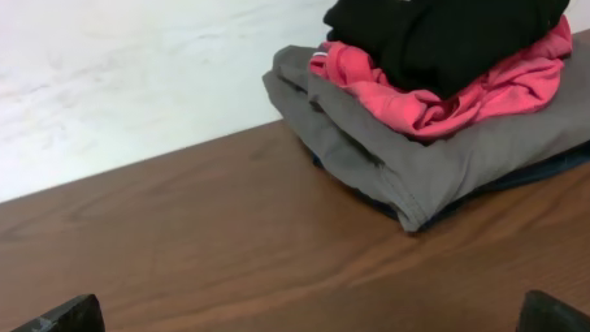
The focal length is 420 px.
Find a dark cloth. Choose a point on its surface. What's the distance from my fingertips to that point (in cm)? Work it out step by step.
Where the fingertips would meet: at (305, 329), depth ≈ 9.5 cm
Dark cloth: at (485, 7), depth ≈ 32.3 cm
Ahead = object depth − fingertip depth = 32.3 − 9.5 = 22.8 cm
Right of the fingertips ≈ 13.8 cm
Down from the fingertips ≈ -16.3 cm
Straight-line distance = √(ahead² + right² + down²) = √(22.8² + 13.8² + (-16.3)²) = 31.2 cm
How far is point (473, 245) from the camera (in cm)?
33.1
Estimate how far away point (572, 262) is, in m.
0.294
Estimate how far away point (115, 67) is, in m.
0.546
